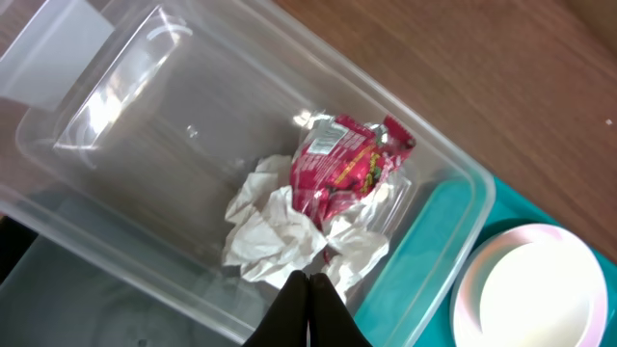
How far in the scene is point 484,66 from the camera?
1.103 ft

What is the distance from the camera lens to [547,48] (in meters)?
0.35

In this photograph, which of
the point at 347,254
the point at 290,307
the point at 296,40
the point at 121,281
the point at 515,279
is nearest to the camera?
the point at 290,307

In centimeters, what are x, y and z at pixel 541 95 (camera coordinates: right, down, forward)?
(26.2, -8.9, 35.0)

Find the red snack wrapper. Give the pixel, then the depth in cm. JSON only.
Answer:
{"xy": [342, 164], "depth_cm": 23.1}

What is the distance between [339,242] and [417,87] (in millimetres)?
183

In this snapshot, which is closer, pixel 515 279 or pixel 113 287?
pixel 113 287

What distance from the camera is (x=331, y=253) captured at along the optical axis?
0.27 m

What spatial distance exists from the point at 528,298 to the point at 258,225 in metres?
0.28

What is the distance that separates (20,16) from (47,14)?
0.295 feet

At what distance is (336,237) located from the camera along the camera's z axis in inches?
10.06

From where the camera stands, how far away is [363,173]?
233 millimetres

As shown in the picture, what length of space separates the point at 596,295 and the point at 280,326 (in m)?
0.44

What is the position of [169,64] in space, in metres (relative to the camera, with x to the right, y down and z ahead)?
(-0.125, -0.099, 0.278)

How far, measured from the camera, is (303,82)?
29.8cm

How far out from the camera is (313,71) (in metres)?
0.30

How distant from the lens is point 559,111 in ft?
1.17

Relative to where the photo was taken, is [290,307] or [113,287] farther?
[113,287]
